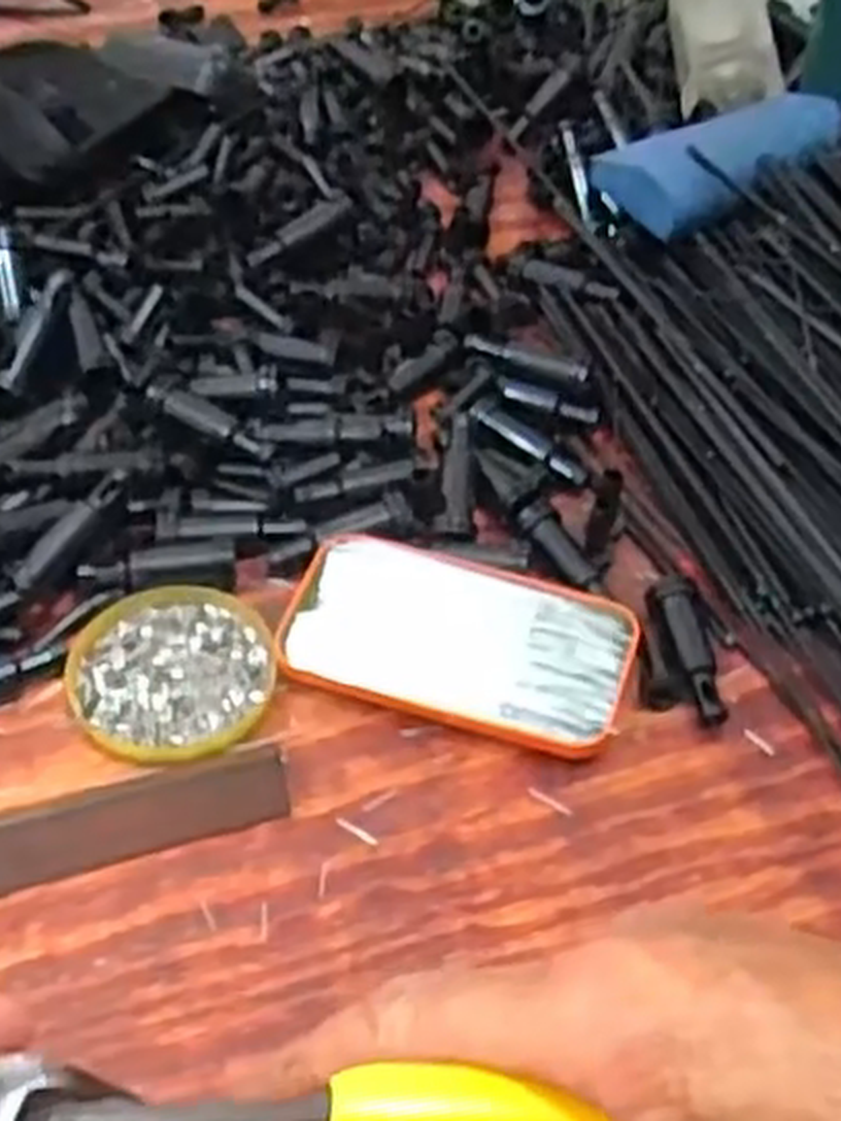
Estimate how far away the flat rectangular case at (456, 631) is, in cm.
54.5
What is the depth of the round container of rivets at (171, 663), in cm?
53.8
